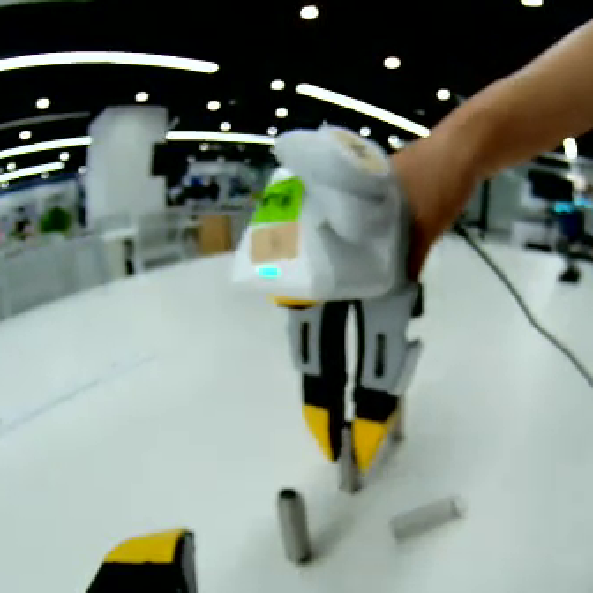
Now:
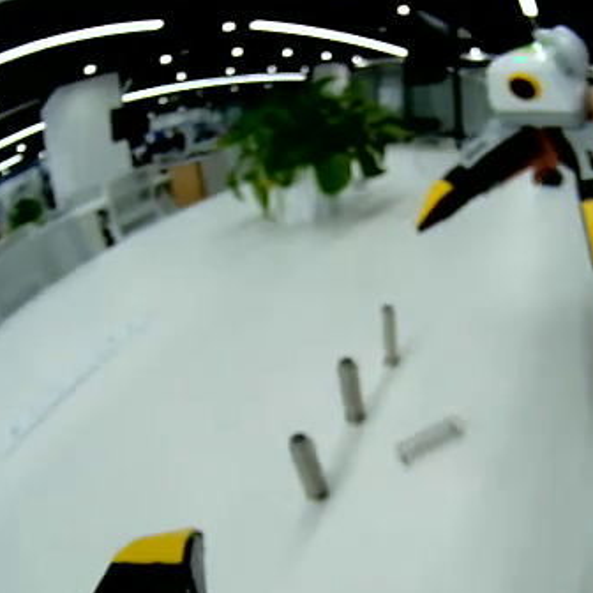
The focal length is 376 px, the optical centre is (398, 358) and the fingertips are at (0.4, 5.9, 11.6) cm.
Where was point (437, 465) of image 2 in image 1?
[432, 544]
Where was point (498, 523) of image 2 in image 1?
out of view
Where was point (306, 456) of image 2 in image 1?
[294, 514]
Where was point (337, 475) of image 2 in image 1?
[325, 542]
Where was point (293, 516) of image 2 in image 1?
[273, 574]
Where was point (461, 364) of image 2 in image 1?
[466, 447]
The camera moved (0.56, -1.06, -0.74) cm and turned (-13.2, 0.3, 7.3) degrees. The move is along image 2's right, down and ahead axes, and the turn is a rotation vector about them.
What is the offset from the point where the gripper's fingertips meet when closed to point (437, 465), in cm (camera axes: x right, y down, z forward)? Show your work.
Match in image 1: (432, 544)
Lens distortion: too large to triangulate
Depth ≈ 25.5 cm
Right of the camera ≈ 2.7 cm
Down from the camera ≈ 7.5 cm
From the fingertips = (right, down, depth) - fingertips = (2.7, 7.5, 25.5) - (0.4, 5.9, 11.6) = (2.3, 1.6, 13.9) cm
Between the fingers? no
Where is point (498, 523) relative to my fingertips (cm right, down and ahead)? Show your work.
Match in image 1: out of view, so can't triangulate
Depth ≈ 21.6 cm
Right of the camera ≈ 6.4 cm
Down from the camera ≈ 10.4 cm
From the fingertips = (right, down, depth) - fingertips = (6.4, 10.4, 21.6) - (0.4, 5.9, 11.6) = (6.0, 4.5, 10.0) cm
Between the fingers? no
